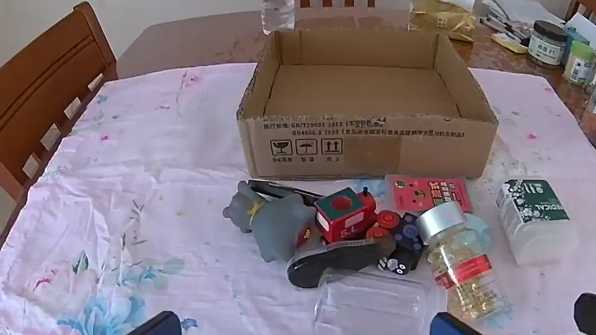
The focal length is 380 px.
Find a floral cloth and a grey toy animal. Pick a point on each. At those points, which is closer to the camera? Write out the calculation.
Floral cloth: at (121, 235), depth ~ 34.4 cm
Grey toy animal: at (278, 221), depth ~ 30.5 cm
Depths: 30.5 < 34.4
Answer: grey toy animal
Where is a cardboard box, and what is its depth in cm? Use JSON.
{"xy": [331, 102], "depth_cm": 46.0}
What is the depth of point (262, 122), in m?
0.33
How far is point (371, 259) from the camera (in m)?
0.29
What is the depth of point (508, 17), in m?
1.03
